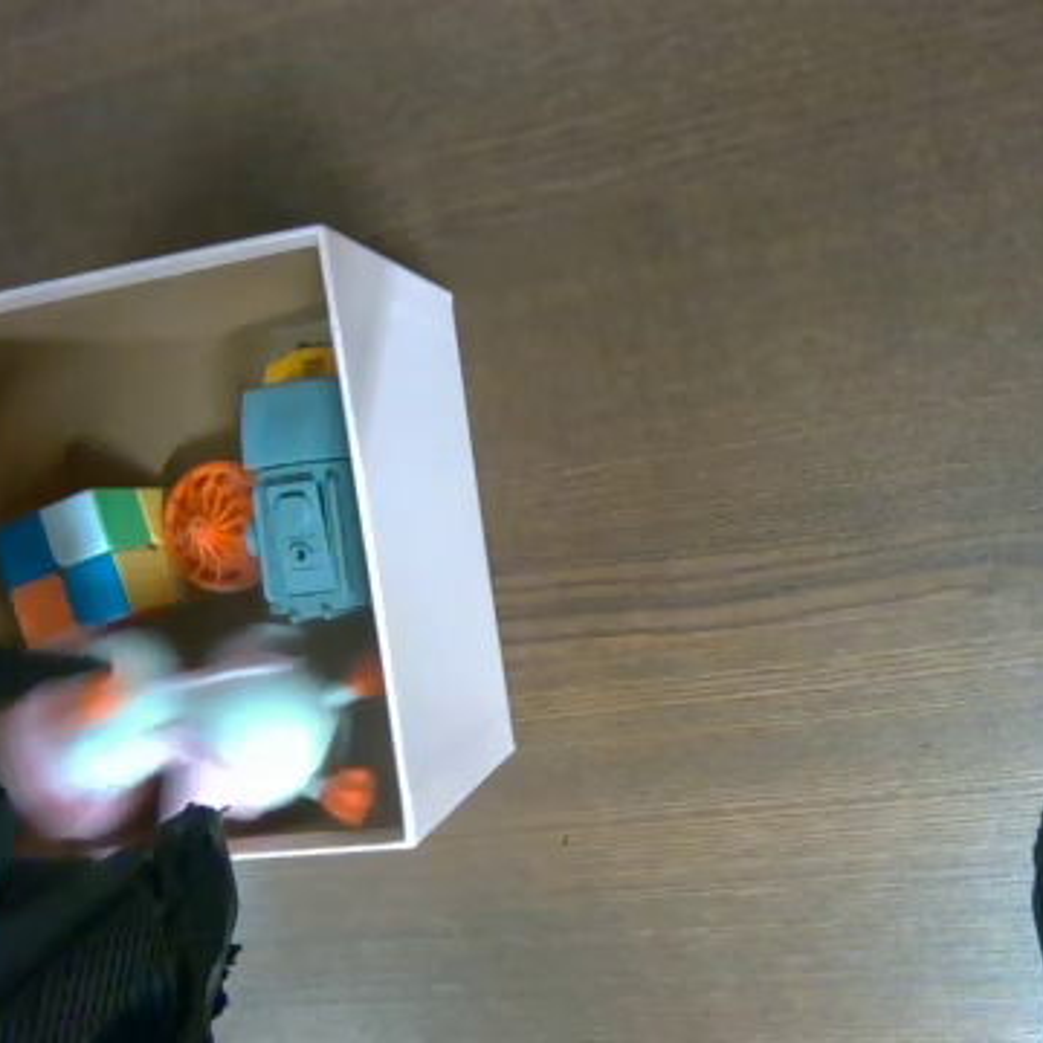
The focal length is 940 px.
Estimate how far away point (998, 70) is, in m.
0.334
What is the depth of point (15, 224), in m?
0.414
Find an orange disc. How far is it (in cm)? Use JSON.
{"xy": [207, 502], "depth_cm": 36.7}
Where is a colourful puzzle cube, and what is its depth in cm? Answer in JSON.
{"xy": [85, 569], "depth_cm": 34.9}
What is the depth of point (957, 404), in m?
0.341
